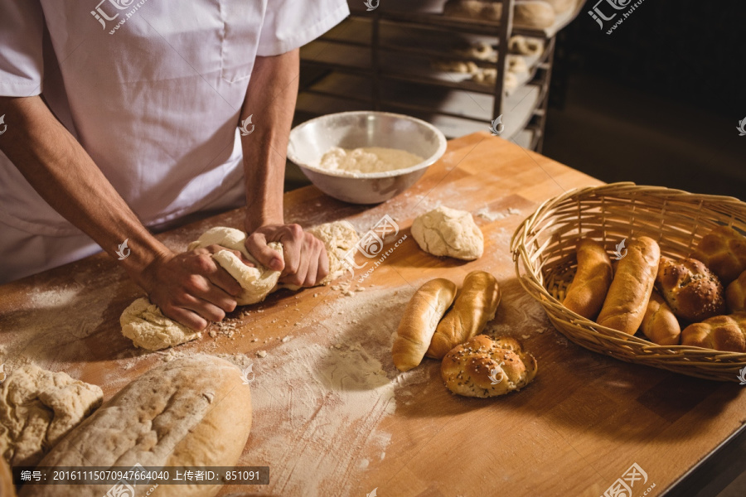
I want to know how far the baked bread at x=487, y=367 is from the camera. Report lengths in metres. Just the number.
0.996
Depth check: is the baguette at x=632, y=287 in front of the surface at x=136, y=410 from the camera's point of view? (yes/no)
no
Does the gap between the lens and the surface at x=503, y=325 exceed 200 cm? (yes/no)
no
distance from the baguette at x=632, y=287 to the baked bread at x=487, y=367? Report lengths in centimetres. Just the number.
27.6
